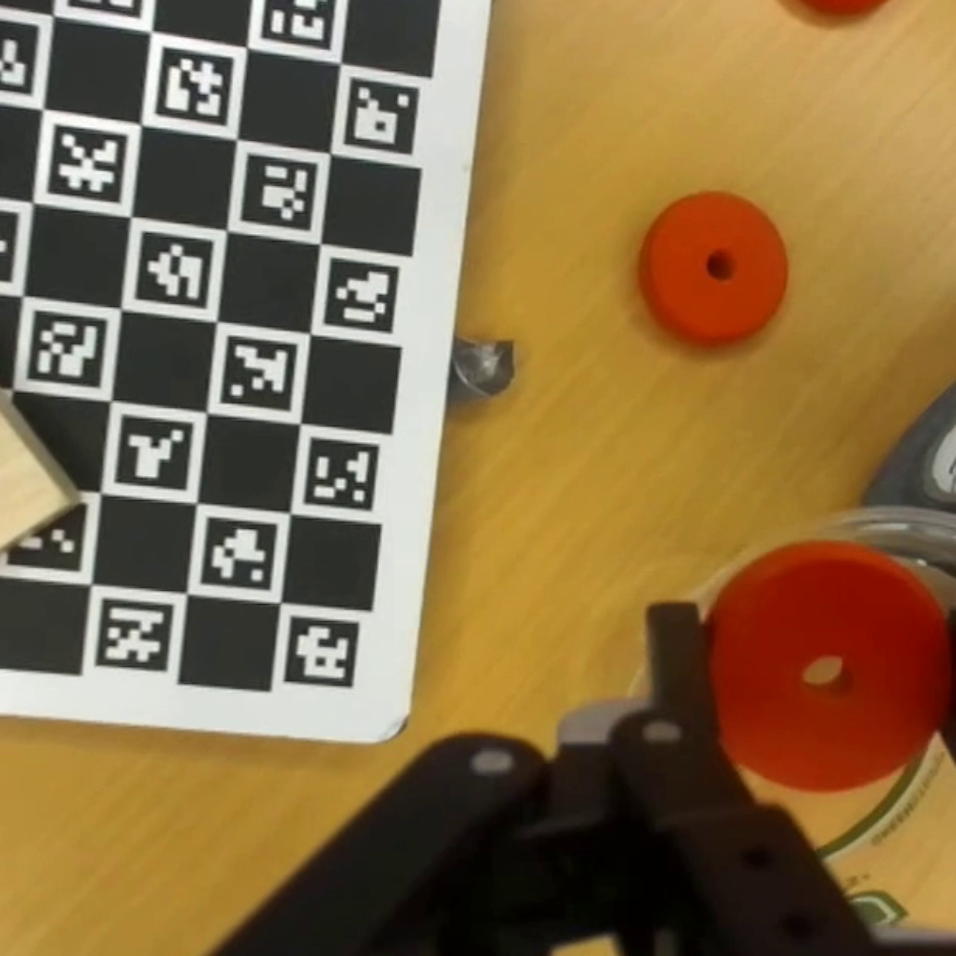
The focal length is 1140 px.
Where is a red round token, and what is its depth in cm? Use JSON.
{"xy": [827, 626], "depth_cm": 16.4}
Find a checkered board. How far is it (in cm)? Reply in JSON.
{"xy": [131, 145], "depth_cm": 24.5}
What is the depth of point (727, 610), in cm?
16.5
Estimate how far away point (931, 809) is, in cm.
30.6
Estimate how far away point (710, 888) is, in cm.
9.2
